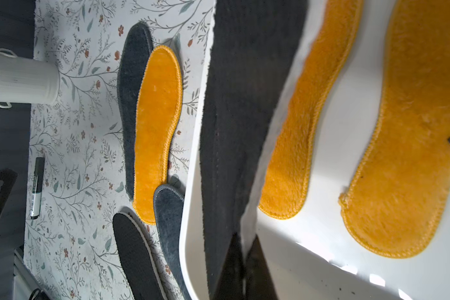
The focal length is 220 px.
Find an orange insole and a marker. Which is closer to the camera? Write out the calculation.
Orange insole: pixel (158, 105), depth ~ 30.0 cm
Marker: pixel (38, 175), depth ~ 51.9 cm
Compare the depths: 30.0 < 51.9
Closer: orange insole
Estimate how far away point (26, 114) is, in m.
0.609
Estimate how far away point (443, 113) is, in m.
0.144
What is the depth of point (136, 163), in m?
0.313
